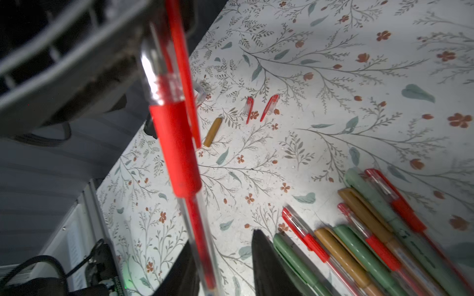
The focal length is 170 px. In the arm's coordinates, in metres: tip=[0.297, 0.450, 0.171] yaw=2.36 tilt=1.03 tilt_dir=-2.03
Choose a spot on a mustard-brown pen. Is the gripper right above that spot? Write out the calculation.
Mustard-brown pen: pixel (351, 266)
Spot straight below the gripper: (230, 240)
Offset right in the image ≈ 0.065 m
Offset up in the image ≈ -0.023 m
Image right, in the arm's axes = (cos(yaw), sin(yaw)) = (cos(2.36), sin(2.36)) = (-0.710, 0.704)
Image up, in the arm's axes = (-sin(yaw), cos(yaw)) = (-0.704, -0.710)
Move = offset right × image right + offset up × image up = 0.065 × (-0.710, 0.704) + (-0.023) × (-0.704, -0.710) = (-0.030, 0.062) m
New position = tip + move = (0.297, 0.450) + (-0.030, 0.062) = (0.267, 0.512) m
Distance to move = √((-0.030)² + 0.062²) = 0.069 m
Lined up (within 0.02 m)? 0.069 ≥ 0.02, so no
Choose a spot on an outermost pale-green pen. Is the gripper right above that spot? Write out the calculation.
Outermost pale-green pen: pixel (418, 247)
Spot straight below the gripper: (230, 240)
Offset right in the image ≈ 0.122 m
Offset up in the image ≈ -0.005 m
Image right, in the arm's axes = (cos(yaw), sin(yaw)) = (cos(2.36), sin(2.36)) = (-0.710, 0.704)
Image up, in the arm's axes = (-sin(yaw), cos(yaw)) = (-0.704, -0.710)
Move = offset right × image right + offset up × image up = 0.122 × (-0.710, 0.704) + (-0.005) × (-0.704, -0.710) = (-0.083, 0.089) m
New position = tip + move = (0.297, 0.450) + (-0.083, 0.089) = (0.214, 0.539) m
Distance to move = √((-0.083)² + 0.089²) = 0.122 m
Lined up (within 0.02 m)? 0.122 ≥ 0.02, so no
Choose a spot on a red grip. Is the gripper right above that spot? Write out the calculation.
Red grip: pixel (385, 255)
Spot straight below the gripper: (230, 240)
Offset right in the image ≈ 0.095 m
Offset up in the image ≈ -0.012 m
Image right, in the arm's axes = (cos(yaw), sin(yaw)) = (cos(2.36), sin(2.36)) = (-0.710, 0.704)
Image up, in the arm's axes = (-sin(yaw), cos(yaw)) = (-0.704, -0.710)
Move = offset right × image right + offset up × image up = 0.095 × (-0.710, 0.704) + (-0.012) × (-0.704, -0.710) = (-0.059, 0.075) m
New position = tip + move = (0.297, 0.450) + (-0.059, 0.075) = (0.238, 0.525) m
Distance to move = √((-0.059)² + 0.075²) = 0.095 m
Lined up (within 0.02 m)? 0.095 ≥ 0.02, so no
